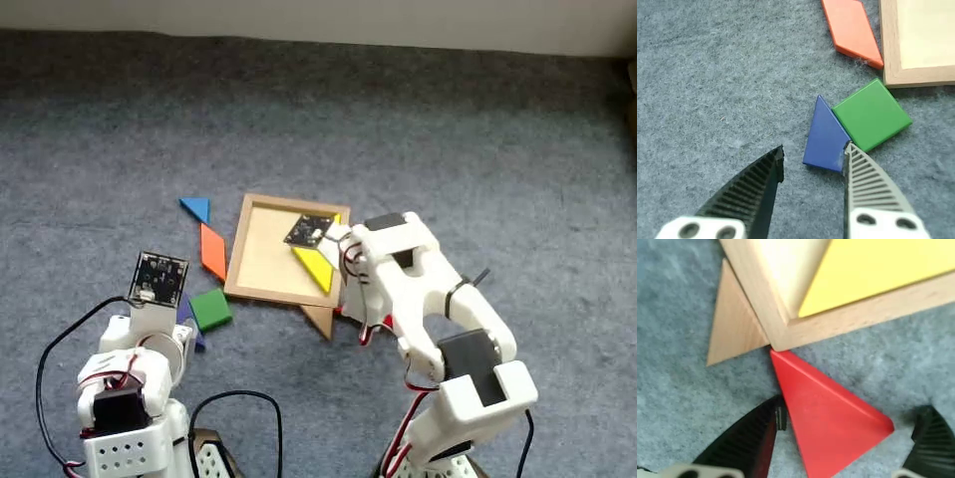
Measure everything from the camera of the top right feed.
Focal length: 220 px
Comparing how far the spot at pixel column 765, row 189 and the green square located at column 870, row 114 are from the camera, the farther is the green square located at column 870, row 114.
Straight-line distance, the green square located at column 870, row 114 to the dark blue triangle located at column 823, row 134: 1.2 inches.
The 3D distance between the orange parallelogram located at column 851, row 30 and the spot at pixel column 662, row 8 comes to 6.9 inches.
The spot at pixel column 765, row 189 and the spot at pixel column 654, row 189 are 5.1 inches apart.
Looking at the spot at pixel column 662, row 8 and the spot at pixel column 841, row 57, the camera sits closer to the spot at pixel column 841, row 57.
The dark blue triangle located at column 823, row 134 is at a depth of 5.6 inches.
